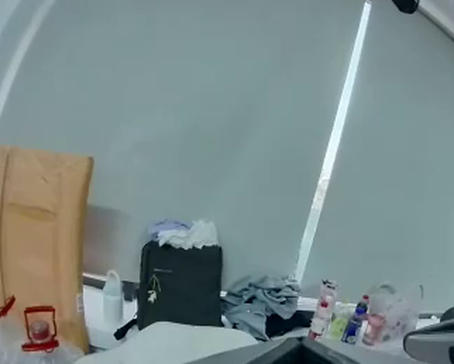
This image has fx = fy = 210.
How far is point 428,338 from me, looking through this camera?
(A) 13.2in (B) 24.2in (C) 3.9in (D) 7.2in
(C)
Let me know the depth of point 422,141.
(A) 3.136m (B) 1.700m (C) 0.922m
(C)
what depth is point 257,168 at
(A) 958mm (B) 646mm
(A)
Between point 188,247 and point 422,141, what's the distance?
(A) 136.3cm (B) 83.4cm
(A)
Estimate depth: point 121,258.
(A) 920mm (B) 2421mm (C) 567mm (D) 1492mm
(A)
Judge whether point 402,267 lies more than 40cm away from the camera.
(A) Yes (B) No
(A)
